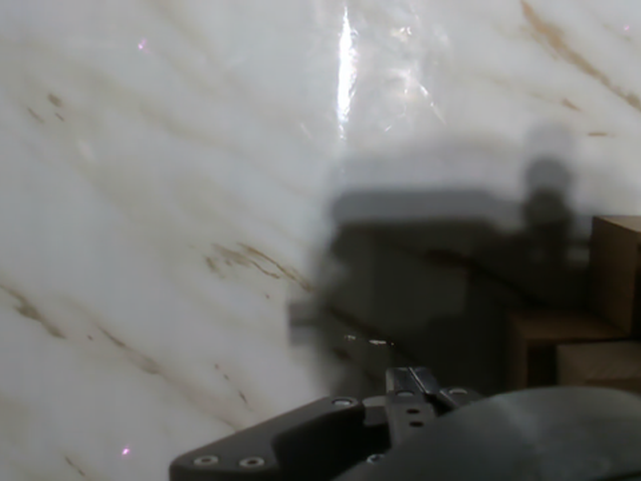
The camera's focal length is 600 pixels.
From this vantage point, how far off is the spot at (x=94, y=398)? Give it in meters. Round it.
About 0.42 meters.
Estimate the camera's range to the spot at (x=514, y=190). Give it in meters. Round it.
About 0.38 meters.
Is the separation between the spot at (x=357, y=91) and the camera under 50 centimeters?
Yes.
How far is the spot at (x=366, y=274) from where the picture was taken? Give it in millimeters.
About 396 millimeters.
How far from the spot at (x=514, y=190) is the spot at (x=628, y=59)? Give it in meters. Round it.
About 0.10 meters.
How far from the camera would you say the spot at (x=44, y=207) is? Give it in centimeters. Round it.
About 40 centimeters.
